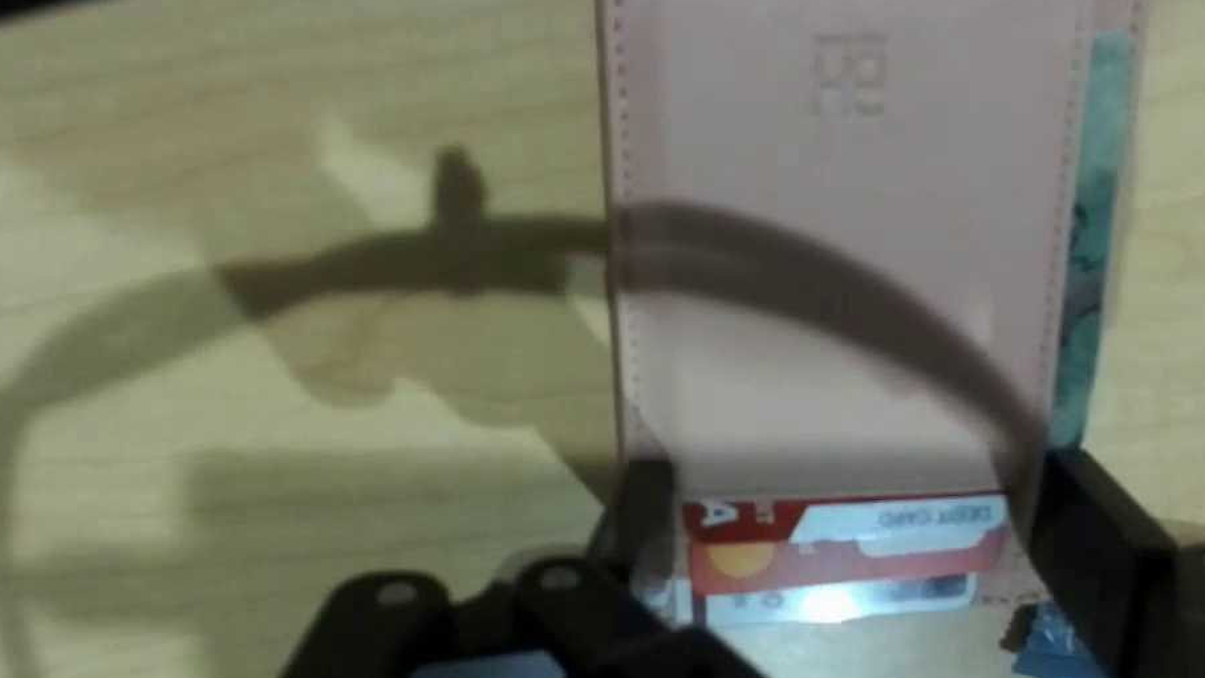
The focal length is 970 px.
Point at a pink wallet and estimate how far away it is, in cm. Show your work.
Location: (846, 73)
Edge pixels: (612, 268), (1064, 268)
Apparent size = 1064 - 612 = 452 px
True size ≈ 6.9 cm
Distance from the camera = focal length × true size / apparent size = 970 × 6.9 / 452 = 14.8 cm
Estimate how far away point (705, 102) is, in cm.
13.7
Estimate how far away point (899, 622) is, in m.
0.18
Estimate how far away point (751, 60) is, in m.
0.14
